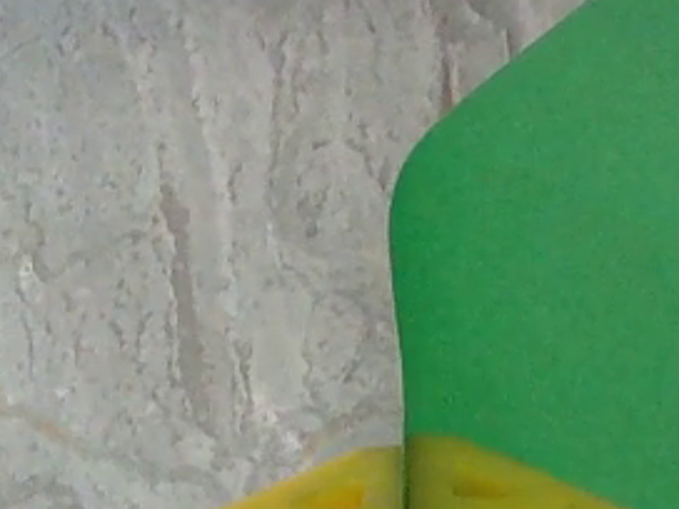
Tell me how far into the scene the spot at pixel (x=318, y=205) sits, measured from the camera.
0.17 meters.

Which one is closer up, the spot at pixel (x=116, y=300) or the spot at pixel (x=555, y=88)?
The spot at pixel (x=555, y=88).

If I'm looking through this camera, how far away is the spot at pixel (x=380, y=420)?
0.15 meters.

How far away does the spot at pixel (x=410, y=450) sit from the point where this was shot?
0.09 meters.

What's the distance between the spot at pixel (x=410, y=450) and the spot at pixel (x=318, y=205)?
0.08 meters.

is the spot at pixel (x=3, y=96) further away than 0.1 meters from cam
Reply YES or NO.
YES.

